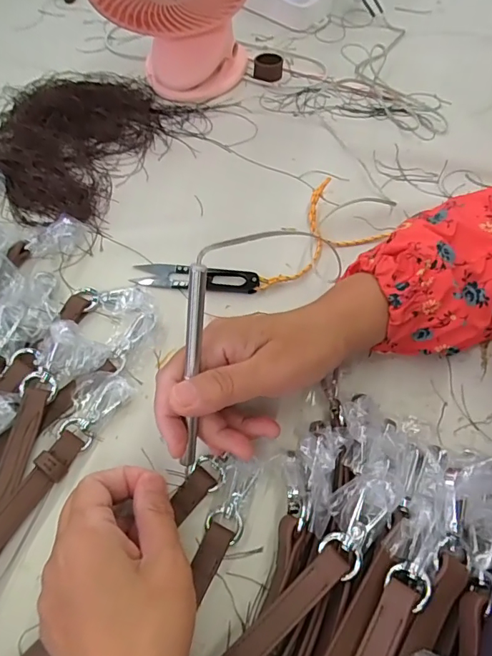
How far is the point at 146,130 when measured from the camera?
1.461ft

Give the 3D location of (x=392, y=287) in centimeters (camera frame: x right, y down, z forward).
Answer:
(9.4, -2.6, 29.6)

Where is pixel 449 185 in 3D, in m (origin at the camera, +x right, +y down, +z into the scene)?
(0.192, -0.135, 0.436)

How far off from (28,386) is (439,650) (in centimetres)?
28.2

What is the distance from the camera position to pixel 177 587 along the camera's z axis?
8.74 inches

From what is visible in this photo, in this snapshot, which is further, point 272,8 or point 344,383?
point 272,8

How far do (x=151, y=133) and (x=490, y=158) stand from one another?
0.331 meters

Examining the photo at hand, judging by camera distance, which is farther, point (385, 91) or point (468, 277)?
point (385, 91)

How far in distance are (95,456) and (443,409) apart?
0.243m

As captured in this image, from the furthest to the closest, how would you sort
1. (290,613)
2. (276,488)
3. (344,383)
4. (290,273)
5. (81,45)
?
(81,45)
(290,273)
(344,383)
(276,488)
(290,613)

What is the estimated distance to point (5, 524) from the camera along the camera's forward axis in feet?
0.894

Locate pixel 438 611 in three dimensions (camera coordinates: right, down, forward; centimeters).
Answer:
(9.8, 14.5, 23.6)

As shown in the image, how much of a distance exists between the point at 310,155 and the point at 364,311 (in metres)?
0.216

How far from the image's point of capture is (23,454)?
29.3cm

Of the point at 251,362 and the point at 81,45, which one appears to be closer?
the point at 251,362

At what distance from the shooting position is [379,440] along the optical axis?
0.284 m

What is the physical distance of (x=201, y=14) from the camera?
418 mm

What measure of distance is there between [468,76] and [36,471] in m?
0.606

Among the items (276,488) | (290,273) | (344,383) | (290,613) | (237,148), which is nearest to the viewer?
(290,613)

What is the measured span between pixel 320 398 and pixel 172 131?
0.294 meters

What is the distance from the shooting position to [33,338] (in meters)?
0.335

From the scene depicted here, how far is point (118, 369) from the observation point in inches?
13.25

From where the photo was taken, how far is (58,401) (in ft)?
1.045
